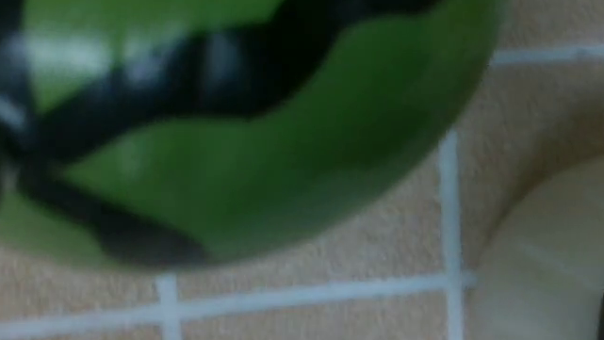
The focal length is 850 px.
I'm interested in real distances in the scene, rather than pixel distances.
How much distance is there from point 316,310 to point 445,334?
24mm

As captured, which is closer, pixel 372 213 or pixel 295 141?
pixel 295 141

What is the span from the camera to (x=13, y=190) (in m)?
0.075

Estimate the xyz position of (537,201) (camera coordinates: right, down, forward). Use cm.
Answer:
(3.7, 0.5, 13.1)

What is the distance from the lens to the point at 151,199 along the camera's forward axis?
0.248 feet

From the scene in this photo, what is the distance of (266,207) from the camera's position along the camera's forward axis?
8.0 centimetres

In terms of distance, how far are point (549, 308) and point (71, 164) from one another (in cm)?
7.6

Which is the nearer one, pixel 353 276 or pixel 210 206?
pixel 210 206

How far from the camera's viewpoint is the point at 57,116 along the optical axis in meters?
0.070

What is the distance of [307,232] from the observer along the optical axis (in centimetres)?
8.7

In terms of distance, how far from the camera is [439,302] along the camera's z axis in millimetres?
150

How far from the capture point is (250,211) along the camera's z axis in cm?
7.9

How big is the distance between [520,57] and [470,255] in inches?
1.41

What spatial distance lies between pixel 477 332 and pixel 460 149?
3.1 centimetres

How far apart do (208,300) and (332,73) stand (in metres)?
0.084

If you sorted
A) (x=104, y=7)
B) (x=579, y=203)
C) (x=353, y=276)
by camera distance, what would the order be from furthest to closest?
1. (x=353, y=276)
2. (x=579, y=203)
3. (x=104, y=7)

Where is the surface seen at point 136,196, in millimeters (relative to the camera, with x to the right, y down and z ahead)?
(-14, 2, 75)

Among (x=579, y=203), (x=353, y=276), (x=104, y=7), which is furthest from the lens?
(x=353, y=276)

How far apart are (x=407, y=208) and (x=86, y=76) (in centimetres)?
8.5

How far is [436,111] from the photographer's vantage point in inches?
3.30

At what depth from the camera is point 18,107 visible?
0.070 metres

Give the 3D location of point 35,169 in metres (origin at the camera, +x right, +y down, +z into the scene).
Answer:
(-0.021, 0.000, 0.073)

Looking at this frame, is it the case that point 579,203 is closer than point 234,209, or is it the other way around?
point 234,209
